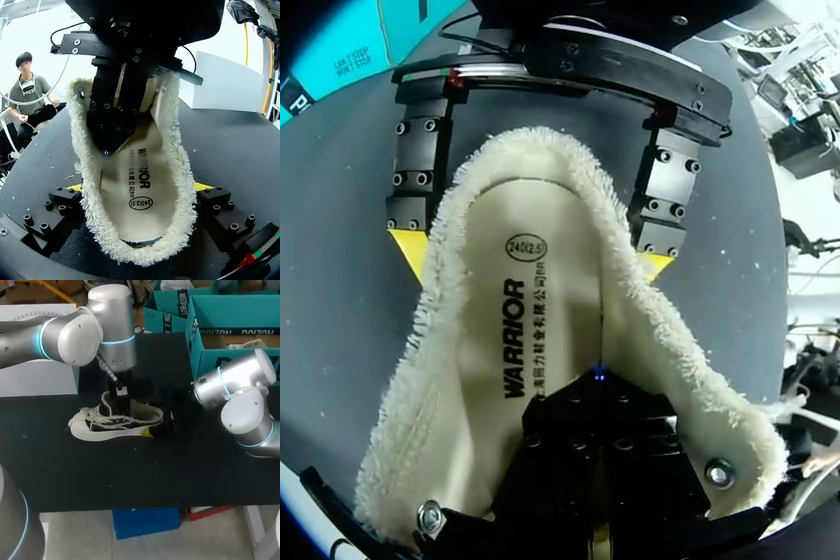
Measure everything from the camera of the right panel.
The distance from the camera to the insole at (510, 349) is 3.9 inches.
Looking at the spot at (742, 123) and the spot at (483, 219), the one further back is the spot at (742, 123).
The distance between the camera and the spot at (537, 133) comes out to 3.2 inches.
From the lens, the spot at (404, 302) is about 4.3 inches away.
